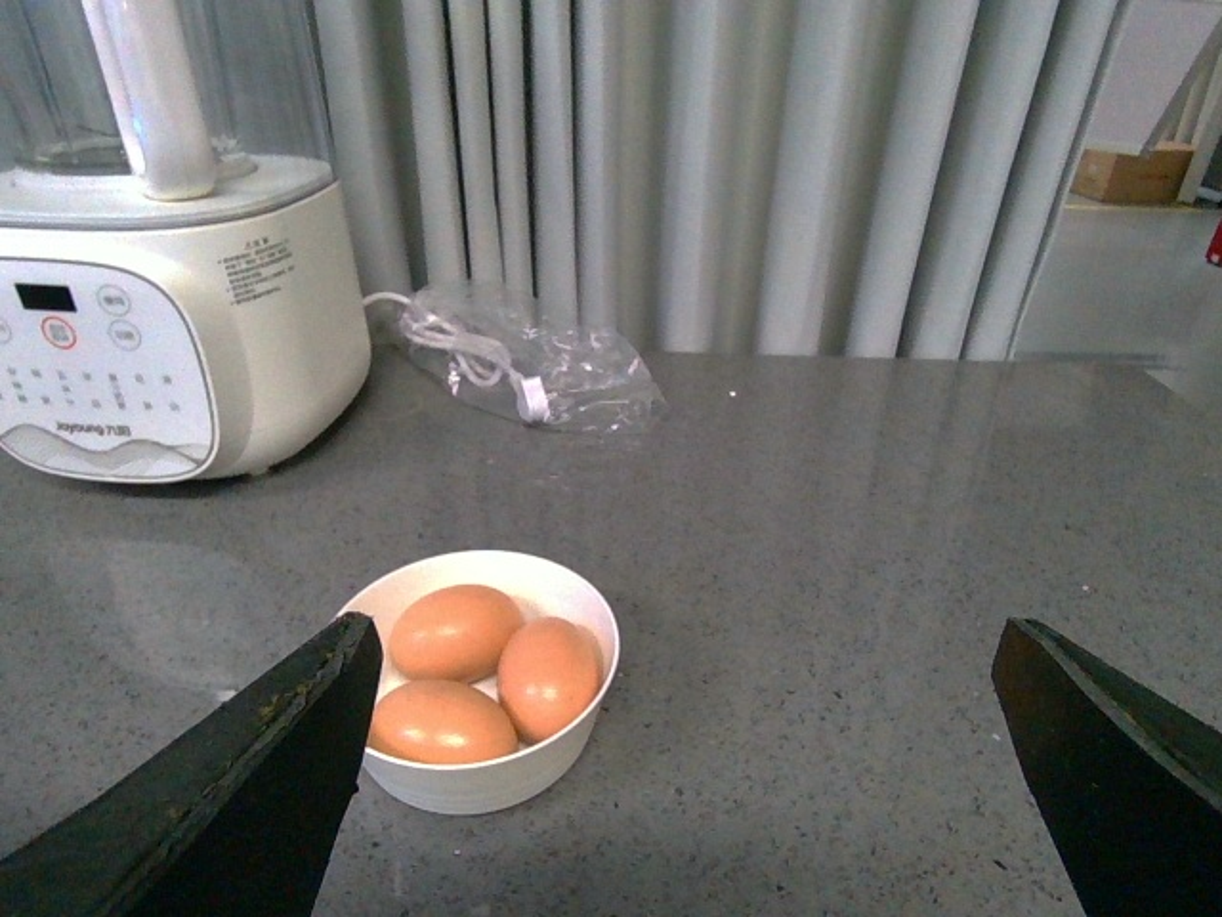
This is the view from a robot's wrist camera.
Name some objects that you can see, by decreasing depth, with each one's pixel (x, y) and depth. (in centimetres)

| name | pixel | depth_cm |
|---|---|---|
| clear plastic bag | [487, 344] | 60.5 |
| white power cord | [484, 360] | 60.2 |
| white egg steamer | [180, 295] | 39.5 |
| white bowl | [541, 587] | 35.1 |
| brown egg | [459, 633] | 32.1 |
| brown egg | [550, 669] | 29.9 |
| brown egg | [432, 721] | 27.6 |

